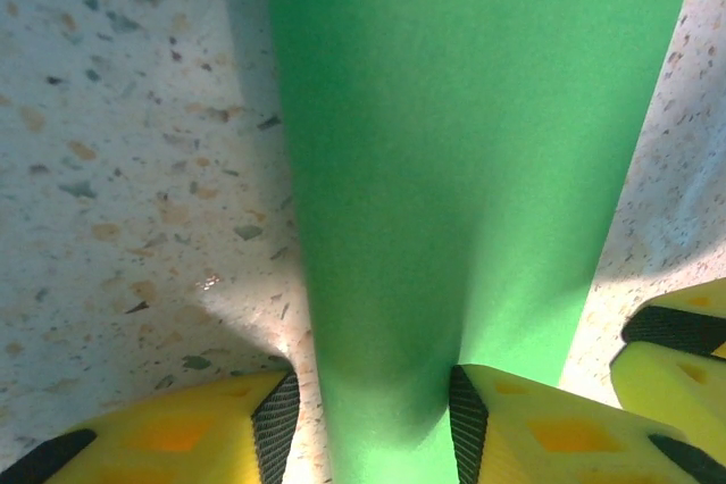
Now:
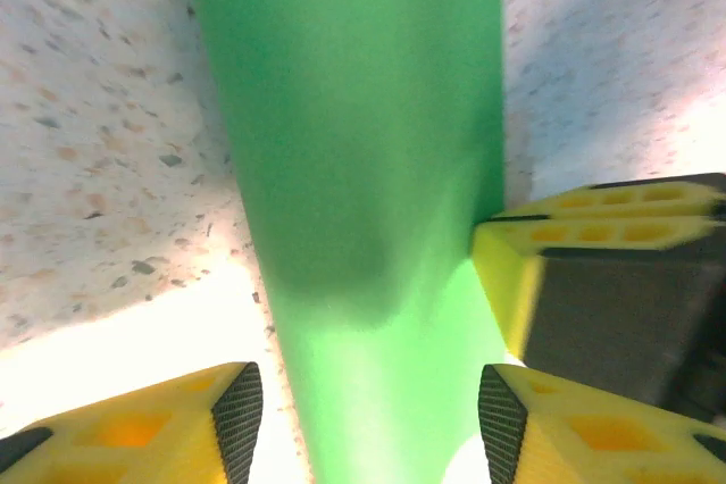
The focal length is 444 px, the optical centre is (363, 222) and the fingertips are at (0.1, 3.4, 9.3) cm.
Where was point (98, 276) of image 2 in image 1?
[137, 379]
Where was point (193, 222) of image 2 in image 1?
[267, 304]
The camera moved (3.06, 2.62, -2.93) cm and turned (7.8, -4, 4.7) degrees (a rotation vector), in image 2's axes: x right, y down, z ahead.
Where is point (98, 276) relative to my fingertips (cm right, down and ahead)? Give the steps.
Same point in image 1: (137, 379)
Lens distortion: small
With the camera's turn undone = (137, 379) rotated by (-7.8, 4, -4.7) degrees = (179, 462)
Parallax in y = 462 - 276 = 186 px
Pixels from centre = 462 - 222 = 240 px
Depth = (focal length * move down - pixels from centre * move ahead) / parallax = (444 * 2.62 - 240 * (-2.93)) / 186 = (1163.28 - (-703.2)) / 186 = 1866.48 / 186 = 10.0 cm
Right of the camera = (x - centre x) * depth / focal length = (98 - 363) * 10.0 / 444 = -6.0 cm
Down from the camera = (y - centre y) * depth / focal length = (276 - 222) * 10.0 / 444 = 1.2 cm
From the fingertips = (right, down, depth) - fingertips = (-6.0, 1.2, 10.0) - (0.1, 3.4, 9.3) = (-6.1, -2.2, 0.7) cm
Is that point where the fingertips would close? no
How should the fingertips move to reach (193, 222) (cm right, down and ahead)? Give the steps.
Same point in image 1: (267, 304)
Lens distortion: small
With the camera's turn undone = (267, 304) rotated by (-7.8, 4, -4.7) degrees = (306, 374)
Parallax in y = 374 - 222 = 152 px
Pixels from centre = 374 - 222 = 152 px
Depth = (focal length * move down - pixels from centre * move ahead) / parallax = (444 * 2.62 - 152 * (-2.93)) / 152 = (1163.28 - (-445.36)) / 152 = 1608.64 / 152 = 10.6 cm
Right of the camera = (x - centre x) * depth / focal length = (193 - 363) * 10.6 / 444 = -4.1 cm
Down from the camera = (y - centre y) * depth / focal length = (222 - 222) * 10.6 / 444 = 0.0 cm
From the fingertips = (right, down, depth) - fingertips = (-4.1, 0.0, 10.6) - (0.1, 3.4, 9.3) = (-4.2, -3.4, 1.3) cm
Is that point where the fingertips would close? no
